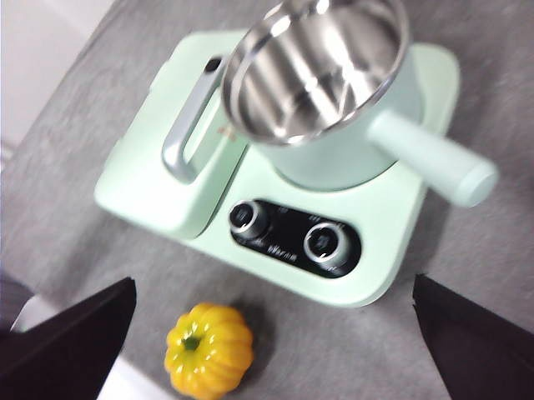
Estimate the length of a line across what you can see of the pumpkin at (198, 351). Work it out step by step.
True size ≈ 8.0 cm
Edges: (167, 351), (251, 351)
Apparent size = 251 − 167 = 84 px
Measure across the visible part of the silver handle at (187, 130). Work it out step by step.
True size ≈ 11.0 cm
Edges: (175, 176), (203, 71)
Apparent size = √((203 − 175)² + (176 − 71)²) = 109 px
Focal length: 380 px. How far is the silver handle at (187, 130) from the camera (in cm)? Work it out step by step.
Distance = focal length × true size ÷ apparent size = 380 × 11.0 ÷ 109 = 38.3 cm
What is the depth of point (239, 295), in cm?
39.7
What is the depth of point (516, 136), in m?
0.335
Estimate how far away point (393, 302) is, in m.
0.324
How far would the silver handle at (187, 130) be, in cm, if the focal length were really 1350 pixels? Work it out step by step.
Distance = focal length × true size ÷ apparent size = 1350 × 11.0 ÷ 109 = 136.2 cm
